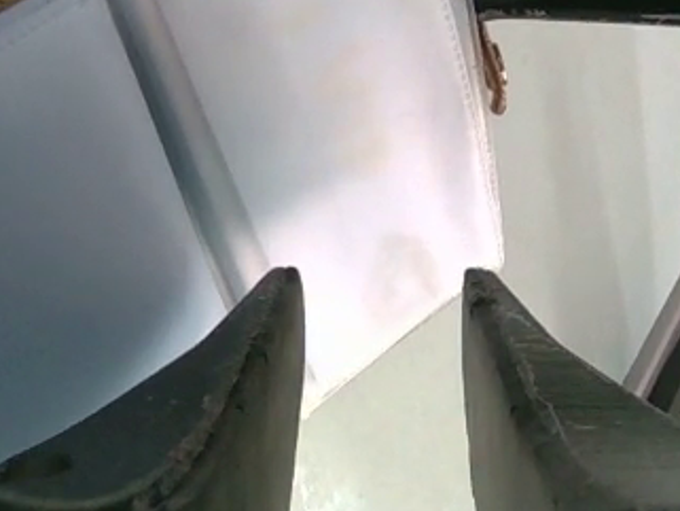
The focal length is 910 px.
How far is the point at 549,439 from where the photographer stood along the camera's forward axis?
78 millimetres

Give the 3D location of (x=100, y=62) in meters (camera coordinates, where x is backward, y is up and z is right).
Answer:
(-0.131, 0.028, -0.034)

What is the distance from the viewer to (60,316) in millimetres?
130

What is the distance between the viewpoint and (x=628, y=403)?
3.52 inches

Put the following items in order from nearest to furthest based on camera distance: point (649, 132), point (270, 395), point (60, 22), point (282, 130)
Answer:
point (270, 395)
point (60, 22)
point (282, 130)
point (649, 132)

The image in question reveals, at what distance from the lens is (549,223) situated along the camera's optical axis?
29.4 cm

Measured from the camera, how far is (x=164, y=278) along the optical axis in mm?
144

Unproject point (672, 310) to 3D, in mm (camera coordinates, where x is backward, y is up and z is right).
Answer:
(-413, -25, 153)

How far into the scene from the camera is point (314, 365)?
0.574 feet

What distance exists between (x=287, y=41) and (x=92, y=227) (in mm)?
45

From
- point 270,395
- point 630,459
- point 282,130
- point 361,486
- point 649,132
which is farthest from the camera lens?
point 649,132

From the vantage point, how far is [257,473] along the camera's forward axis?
0.314ft

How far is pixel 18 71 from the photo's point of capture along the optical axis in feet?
0.395

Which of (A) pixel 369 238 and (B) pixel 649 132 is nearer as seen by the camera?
(A) pixel 369 238

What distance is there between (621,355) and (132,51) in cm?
27.9

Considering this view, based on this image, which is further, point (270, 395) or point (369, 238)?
point (369, 238)

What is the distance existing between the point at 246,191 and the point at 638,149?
0.242 meters

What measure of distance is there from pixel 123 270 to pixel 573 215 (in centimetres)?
20.4

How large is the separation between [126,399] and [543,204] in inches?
8.42

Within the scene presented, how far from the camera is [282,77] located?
15.2 cm

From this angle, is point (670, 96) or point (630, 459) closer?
point (630, 459)

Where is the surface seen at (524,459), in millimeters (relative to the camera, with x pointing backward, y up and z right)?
(-78, -17, 16)

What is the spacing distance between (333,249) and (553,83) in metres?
0.143
